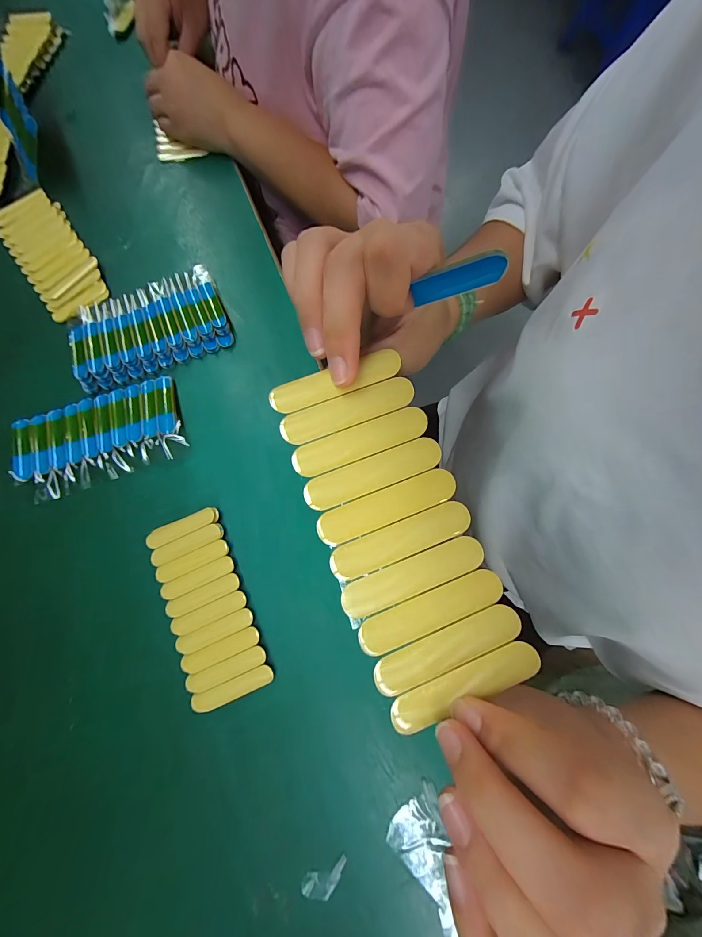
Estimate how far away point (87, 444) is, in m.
0.303
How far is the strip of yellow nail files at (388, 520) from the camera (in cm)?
14.0
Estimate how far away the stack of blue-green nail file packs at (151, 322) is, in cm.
33.4
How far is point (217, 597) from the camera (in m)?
0.274
